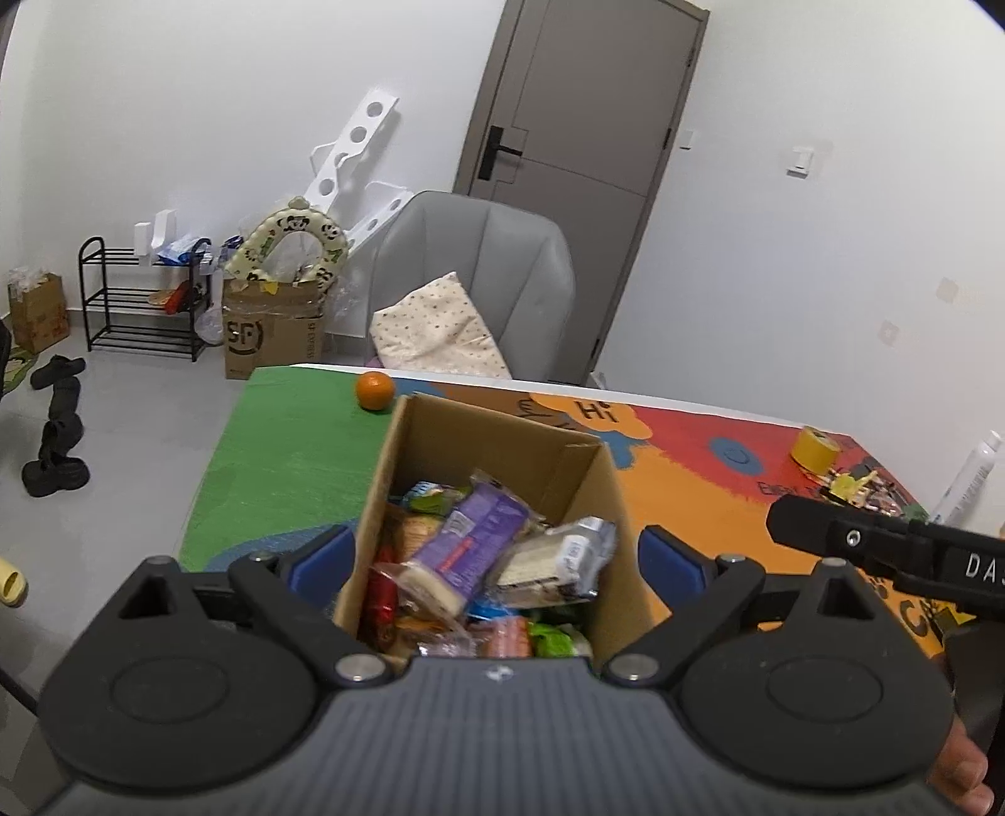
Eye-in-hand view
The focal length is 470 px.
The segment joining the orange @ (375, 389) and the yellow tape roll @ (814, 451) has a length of 66 cm.
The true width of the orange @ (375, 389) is 4 cm.
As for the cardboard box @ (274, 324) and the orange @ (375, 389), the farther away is the cardboard box.
